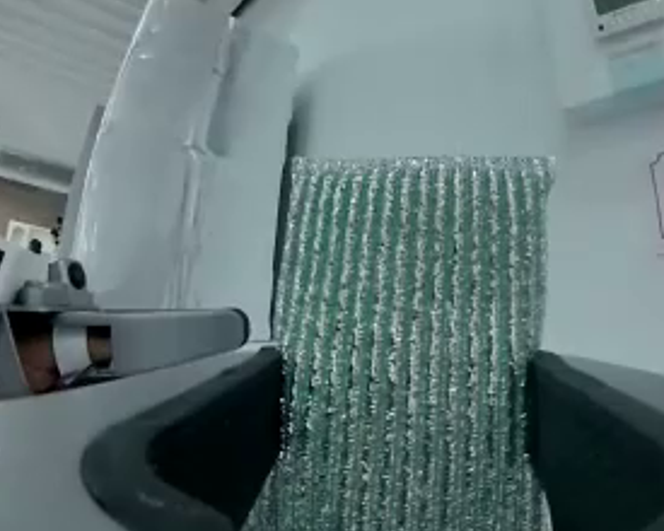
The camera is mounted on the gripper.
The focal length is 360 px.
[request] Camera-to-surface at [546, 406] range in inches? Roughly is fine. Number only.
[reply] 3
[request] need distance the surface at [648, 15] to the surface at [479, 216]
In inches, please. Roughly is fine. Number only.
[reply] 17
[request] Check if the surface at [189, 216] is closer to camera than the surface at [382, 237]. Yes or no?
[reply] No
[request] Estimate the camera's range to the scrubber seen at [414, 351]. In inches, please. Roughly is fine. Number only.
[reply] 4
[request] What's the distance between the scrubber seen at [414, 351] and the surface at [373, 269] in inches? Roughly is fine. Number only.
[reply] 1
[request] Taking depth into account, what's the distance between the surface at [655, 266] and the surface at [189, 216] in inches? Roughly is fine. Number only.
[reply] 27
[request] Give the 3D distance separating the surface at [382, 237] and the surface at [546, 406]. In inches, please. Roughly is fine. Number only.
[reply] 2
